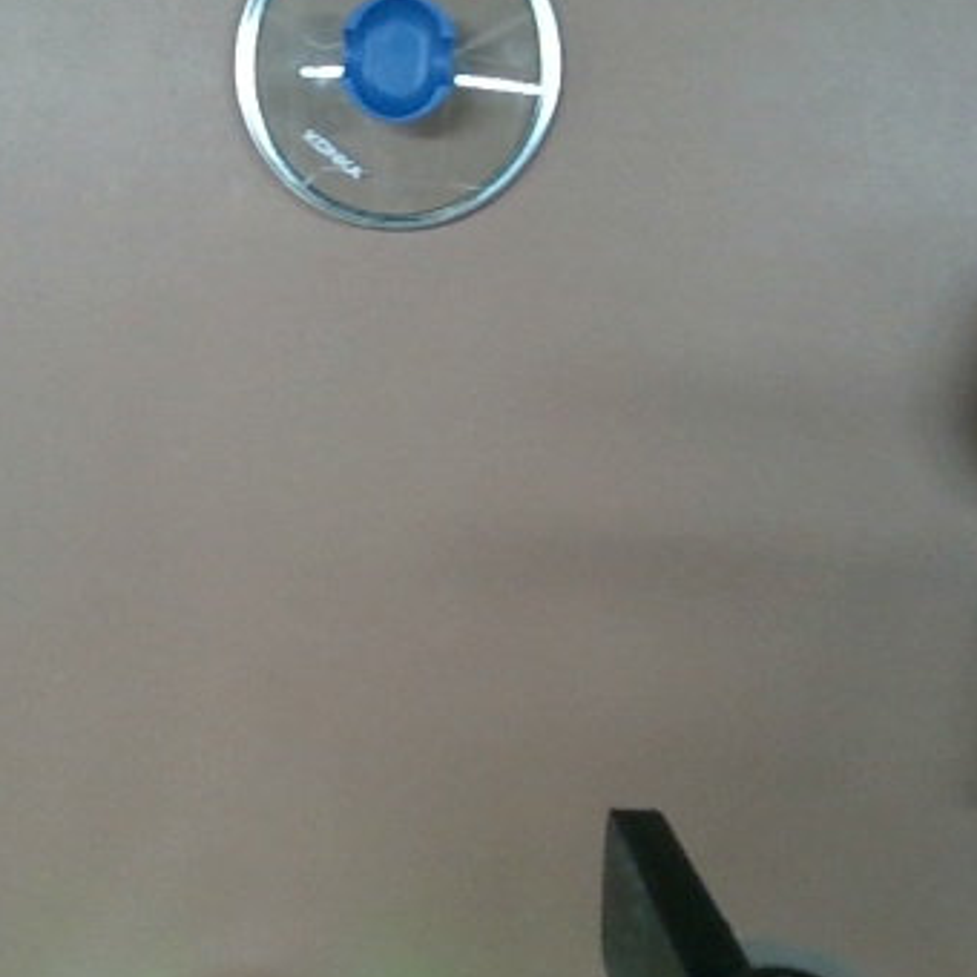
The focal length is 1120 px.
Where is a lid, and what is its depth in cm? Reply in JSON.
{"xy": [400, 50], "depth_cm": 54.4}
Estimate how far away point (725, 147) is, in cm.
60.4
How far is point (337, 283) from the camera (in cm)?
62.6
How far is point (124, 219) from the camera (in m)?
0.621
